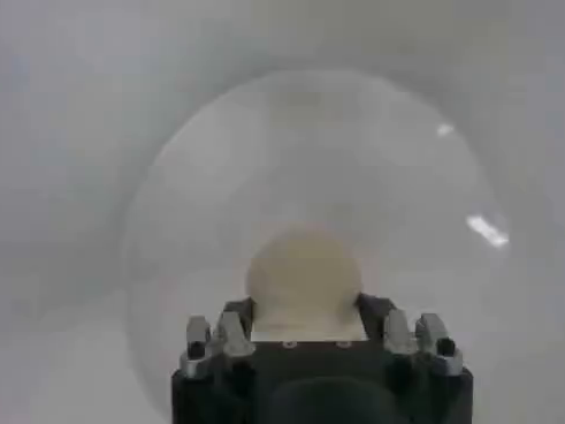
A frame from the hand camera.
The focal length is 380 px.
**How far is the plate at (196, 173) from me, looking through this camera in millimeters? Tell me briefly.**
267 mm from the camera.

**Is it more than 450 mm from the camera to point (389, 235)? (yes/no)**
No

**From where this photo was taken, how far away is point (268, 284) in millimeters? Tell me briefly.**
Maybe 200 mm.

